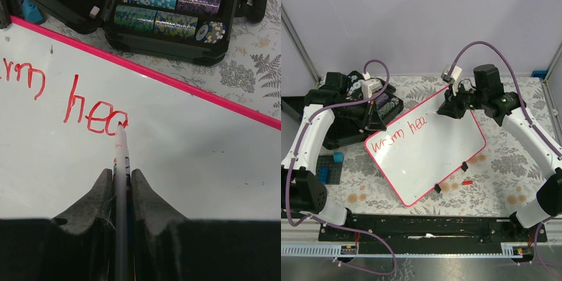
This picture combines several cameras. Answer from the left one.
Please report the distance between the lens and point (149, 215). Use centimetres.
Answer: The depth is 8 cm.
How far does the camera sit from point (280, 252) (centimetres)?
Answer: I'd say 3 cm.
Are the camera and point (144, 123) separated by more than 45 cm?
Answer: no
